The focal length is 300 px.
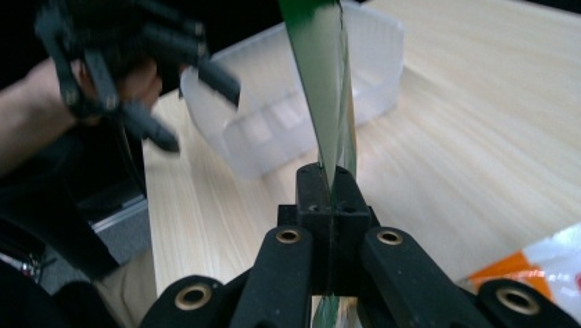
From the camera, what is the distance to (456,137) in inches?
12.36

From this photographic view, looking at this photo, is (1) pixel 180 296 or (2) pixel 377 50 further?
(2) pixel 377 50

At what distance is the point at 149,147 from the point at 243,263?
266 millimetres

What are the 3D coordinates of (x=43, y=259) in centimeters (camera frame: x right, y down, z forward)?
(-102.7, 39.9, 124.5)

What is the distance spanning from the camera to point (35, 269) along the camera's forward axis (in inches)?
47.37

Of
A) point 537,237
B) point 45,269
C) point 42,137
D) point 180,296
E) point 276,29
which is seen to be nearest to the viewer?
point 180,296

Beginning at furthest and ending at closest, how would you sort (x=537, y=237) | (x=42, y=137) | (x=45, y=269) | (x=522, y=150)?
(x=45, y=269) > (x=42, y=137) > (x=522, y=150) > (x=537, y=237)

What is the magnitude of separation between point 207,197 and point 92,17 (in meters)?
0.21

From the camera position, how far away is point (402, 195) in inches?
11.24

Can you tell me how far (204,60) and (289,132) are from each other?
120 mm

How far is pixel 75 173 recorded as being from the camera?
1.10 meters

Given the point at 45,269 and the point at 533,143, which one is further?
the point at 45,269

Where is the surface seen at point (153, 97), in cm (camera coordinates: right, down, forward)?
(-12.6, -6.1, 27.7)

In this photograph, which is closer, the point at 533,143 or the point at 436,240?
the point at 436,240

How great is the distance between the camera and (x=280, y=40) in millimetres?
397

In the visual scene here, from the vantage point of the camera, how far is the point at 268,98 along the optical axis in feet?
1.42

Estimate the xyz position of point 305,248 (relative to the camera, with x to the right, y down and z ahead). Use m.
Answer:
(0.003, 0.019, 0.066)

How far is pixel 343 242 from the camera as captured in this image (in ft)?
0.25

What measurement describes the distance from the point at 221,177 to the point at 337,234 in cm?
30.6

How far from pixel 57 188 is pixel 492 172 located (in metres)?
0.53

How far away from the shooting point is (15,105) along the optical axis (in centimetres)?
29.0

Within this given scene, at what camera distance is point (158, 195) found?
375mm

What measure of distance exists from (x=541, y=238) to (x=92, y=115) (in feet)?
1.09
